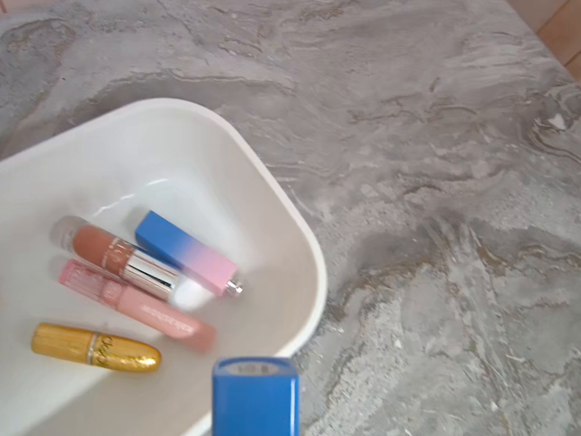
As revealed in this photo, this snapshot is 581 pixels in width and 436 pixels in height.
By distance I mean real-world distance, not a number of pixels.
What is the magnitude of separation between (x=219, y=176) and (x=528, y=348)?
0.28 m

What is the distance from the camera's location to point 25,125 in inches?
10.50

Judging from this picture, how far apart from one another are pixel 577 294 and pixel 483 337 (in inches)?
4.48

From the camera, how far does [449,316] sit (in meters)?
0.31

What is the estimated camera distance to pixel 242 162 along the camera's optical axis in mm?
238

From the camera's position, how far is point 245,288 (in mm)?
262

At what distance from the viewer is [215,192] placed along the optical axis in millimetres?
273

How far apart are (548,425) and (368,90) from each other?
0.990 ft

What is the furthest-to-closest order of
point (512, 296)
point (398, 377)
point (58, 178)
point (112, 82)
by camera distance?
1. point (512, 296)
2. point (112, 82)
3. point (398, 377)
4. point (58, 178)

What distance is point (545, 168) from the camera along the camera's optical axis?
1.353 ft

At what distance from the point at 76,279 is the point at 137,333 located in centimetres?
4.9

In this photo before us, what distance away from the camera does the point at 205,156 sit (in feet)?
0.85

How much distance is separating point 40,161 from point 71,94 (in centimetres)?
11.0

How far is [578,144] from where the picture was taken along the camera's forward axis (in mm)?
441

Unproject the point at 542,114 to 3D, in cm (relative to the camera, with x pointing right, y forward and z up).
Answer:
(26.1, 44.4, 9.8)

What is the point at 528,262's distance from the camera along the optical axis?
0.36 m

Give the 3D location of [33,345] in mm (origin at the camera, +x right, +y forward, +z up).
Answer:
(-149, 199, -69)

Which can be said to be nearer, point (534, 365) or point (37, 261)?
point (37, 261)

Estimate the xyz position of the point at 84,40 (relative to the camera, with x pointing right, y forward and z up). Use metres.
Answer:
(-0.168, 0.311, 0.133)

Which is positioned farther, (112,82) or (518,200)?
(518,200)

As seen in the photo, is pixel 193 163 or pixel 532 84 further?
pixel 532 84

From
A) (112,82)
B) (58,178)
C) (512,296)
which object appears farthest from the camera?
(512,296)

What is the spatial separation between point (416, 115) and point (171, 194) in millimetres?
245
